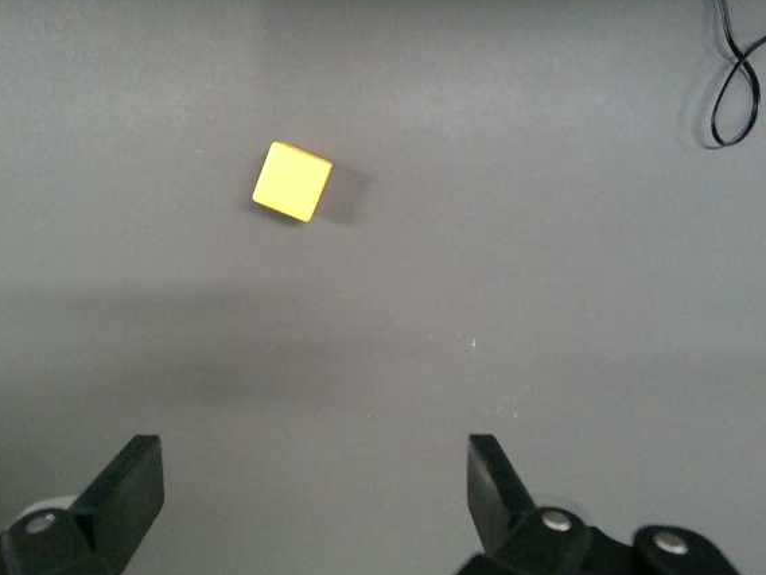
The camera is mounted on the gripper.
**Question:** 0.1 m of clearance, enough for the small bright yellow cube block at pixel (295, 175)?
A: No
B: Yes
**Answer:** B: Yes

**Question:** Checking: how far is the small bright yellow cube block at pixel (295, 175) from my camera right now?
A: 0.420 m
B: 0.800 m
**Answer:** A: 0.420 m

